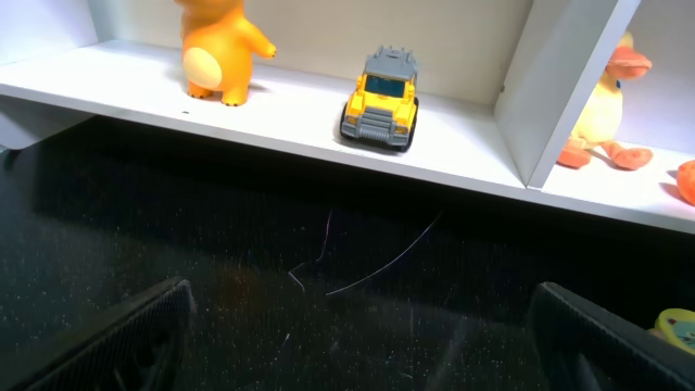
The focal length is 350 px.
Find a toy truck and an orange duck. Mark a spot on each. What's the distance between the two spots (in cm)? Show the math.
Toy truck: at (382, 98), depth ≈ 28.4 cm
Orange duck: at (217, 54), depth ≈ 30.9 cm
Difference across the image ≈ 15.0 cm
Depth difference = 30.9 − 28.4 = 2.5 cm
Straight-line distance = √(difference across the image² + depth difference²) = √(15.0² + 2.5²) = 15.2 cm
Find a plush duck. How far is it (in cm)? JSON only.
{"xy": [608, 109], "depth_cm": 32.3}
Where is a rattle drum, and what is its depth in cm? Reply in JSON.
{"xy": [677, 324], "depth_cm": 29.8}
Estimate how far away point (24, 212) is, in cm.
32.9
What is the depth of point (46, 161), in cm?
40.1
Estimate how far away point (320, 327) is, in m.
0.27
